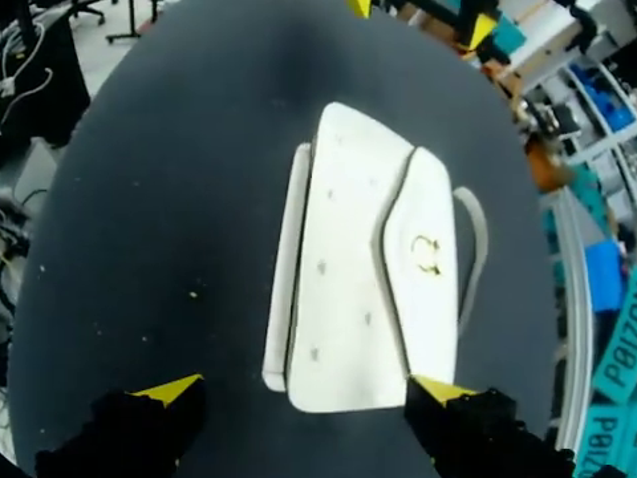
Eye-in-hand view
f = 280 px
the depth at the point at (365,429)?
Somewhere near 184 mm.
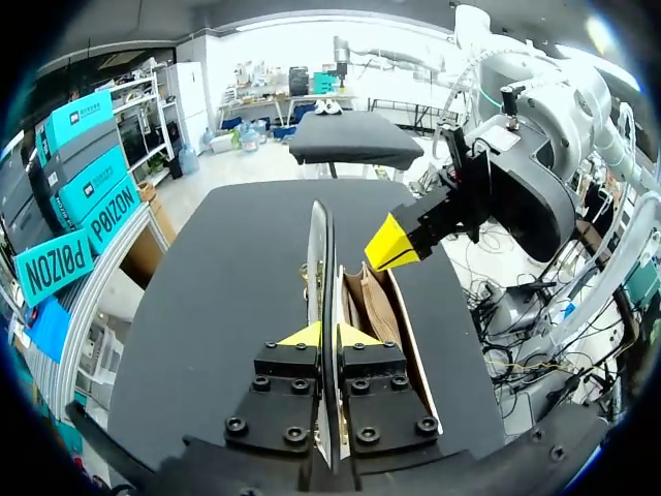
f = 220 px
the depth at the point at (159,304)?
Somewhere near 351 mm.
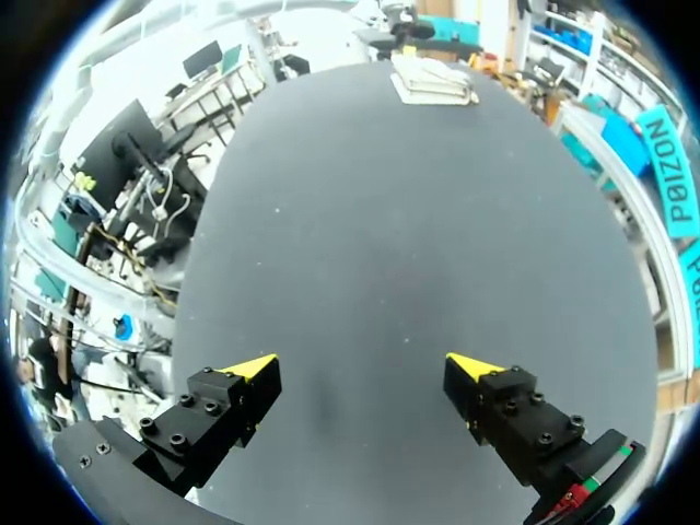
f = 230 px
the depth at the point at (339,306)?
Somewhere near 210 mm.
